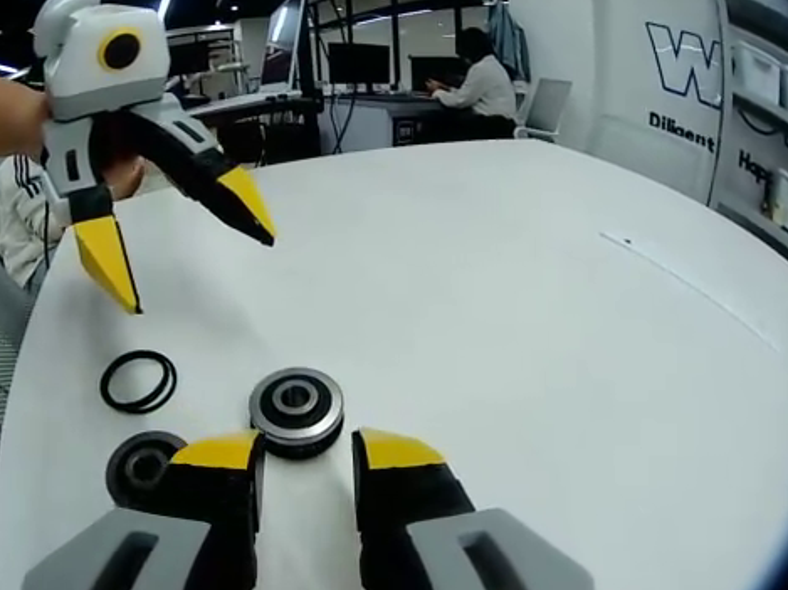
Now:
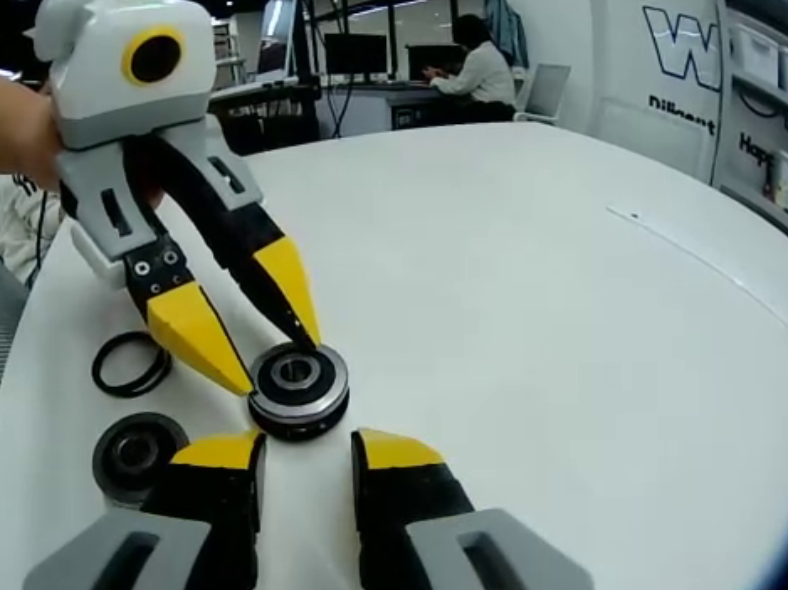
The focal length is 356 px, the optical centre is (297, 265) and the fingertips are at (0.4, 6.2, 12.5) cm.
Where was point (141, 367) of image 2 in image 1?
[149, 385]
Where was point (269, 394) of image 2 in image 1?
[270, 417]
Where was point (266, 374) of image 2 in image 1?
[268, 398]
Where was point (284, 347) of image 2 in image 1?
[285, 372]
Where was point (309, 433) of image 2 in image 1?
[306, 453]
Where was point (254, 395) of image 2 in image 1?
[256, 417]
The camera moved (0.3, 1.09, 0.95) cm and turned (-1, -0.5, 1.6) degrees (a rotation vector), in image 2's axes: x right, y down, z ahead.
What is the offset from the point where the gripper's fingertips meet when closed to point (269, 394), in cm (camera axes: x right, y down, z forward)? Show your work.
Match in image 1: (270, 417)
Lens distortion: too large to triangulate
Depth by eye ~ 13.2 cm
Right of the camera ~ -1.1 cm
Down from the camera ~ 5.0 cm
From the fingertips = (right, down, depth) - fingertips = (-1.1, 5.0, 13.2) - (0.4, 6.2, 12.5) = (-1.5, -1.2, 0.7) cm
Between the fingers? maybe
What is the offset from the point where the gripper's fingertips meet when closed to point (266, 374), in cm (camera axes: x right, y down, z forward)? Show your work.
Match in image 1: (268, 398)
Lens distortion: too large to triangulate
Depth by eye ~ 14.0 cm
Right of the camera = (x - centre x) * depth / focal length = (266 - 297) * 14.0 / 356 = -1.2 cm
Down from the camera = (y - centre y) * depth / focal length = (374 - 265) * 14.0 / 356 = 4.3 cm
From the fingertips = (right, down, depth) - fingertips = (-1.2, 4.3, 14.0) - (0.4, 6.2, 12.5) = (-1.6, -1.9, 1.5) cm
Between the fingers? maybe
